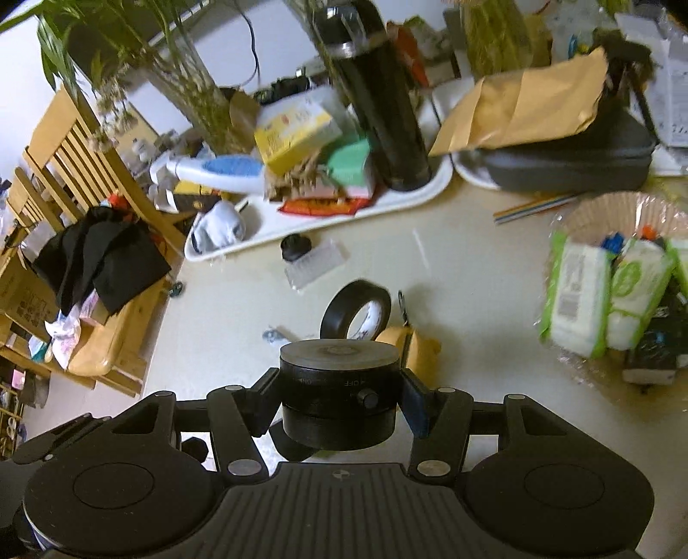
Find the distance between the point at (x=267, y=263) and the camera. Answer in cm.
41.7

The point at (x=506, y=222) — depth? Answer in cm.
30.6

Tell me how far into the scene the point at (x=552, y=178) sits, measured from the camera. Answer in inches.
9.7

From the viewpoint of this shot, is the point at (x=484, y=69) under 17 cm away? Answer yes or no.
No.

